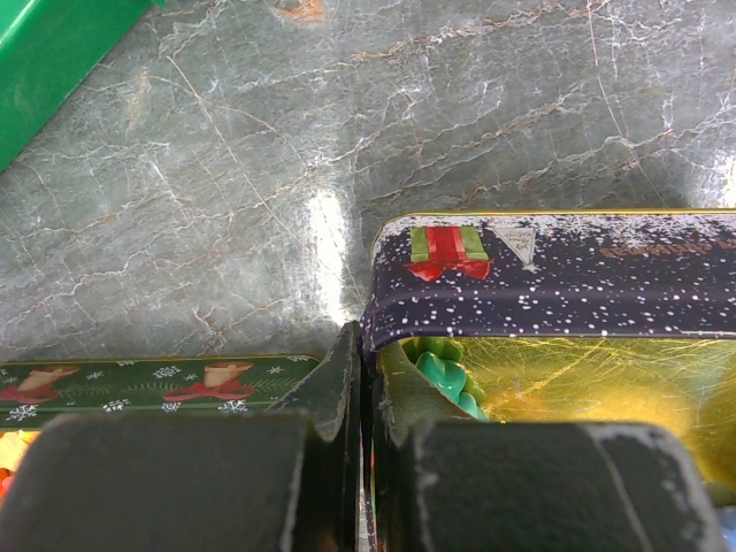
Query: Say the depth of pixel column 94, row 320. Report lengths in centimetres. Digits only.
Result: 21
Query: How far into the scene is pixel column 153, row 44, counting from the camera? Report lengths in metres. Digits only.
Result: 0.18
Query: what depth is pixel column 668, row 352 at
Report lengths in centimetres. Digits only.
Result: 19
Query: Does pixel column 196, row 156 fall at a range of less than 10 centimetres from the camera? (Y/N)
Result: N
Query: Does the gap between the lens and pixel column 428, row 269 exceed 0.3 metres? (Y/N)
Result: N
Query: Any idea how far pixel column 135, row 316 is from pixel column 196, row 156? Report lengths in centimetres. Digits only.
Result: 8
